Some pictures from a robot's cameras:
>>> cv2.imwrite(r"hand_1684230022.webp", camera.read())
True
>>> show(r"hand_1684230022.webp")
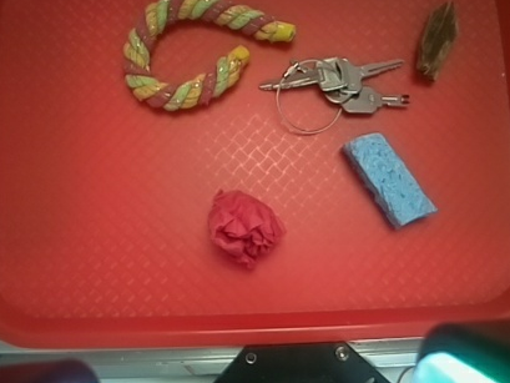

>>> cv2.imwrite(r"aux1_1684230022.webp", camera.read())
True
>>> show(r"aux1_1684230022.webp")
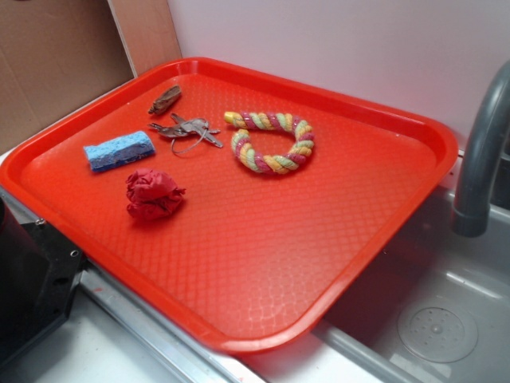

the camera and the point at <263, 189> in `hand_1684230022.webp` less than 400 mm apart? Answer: Yep
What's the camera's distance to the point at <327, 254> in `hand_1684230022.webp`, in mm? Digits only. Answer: 281
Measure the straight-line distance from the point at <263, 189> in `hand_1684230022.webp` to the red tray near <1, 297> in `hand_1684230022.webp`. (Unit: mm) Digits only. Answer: 198
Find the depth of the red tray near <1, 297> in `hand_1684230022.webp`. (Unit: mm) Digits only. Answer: 278
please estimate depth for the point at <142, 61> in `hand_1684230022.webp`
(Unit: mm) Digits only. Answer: 292
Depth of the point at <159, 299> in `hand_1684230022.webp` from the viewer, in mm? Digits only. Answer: 277
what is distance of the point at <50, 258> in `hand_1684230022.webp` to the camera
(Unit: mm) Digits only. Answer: 282
